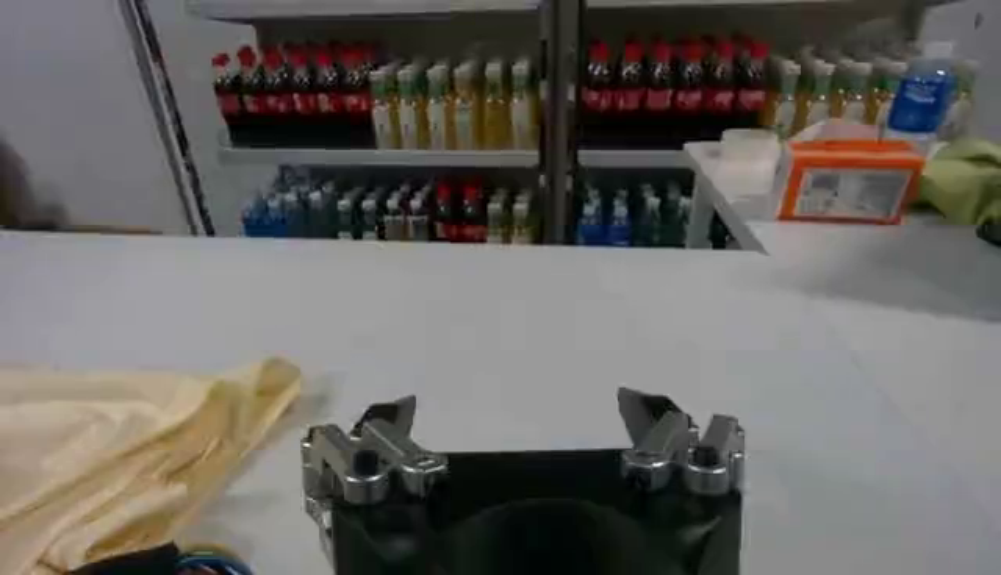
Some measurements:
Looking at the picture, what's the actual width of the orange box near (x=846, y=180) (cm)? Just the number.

10.6

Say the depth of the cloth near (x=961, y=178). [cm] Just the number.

66.9

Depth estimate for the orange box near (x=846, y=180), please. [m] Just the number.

0.652

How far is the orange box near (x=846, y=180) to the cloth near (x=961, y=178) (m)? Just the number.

0.162

